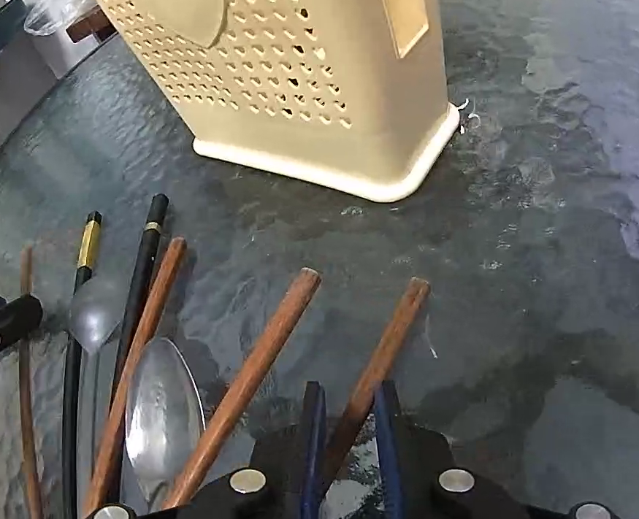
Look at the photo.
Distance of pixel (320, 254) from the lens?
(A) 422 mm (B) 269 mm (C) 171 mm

C

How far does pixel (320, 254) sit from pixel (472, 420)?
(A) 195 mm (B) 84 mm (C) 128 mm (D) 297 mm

B

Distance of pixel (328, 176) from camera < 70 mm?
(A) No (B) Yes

A

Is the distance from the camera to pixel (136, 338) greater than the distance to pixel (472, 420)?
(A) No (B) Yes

B

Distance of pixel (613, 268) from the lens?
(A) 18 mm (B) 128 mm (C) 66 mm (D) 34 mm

B

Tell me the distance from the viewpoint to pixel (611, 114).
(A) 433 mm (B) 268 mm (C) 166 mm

C

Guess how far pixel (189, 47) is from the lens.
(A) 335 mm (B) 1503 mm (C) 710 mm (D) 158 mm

D

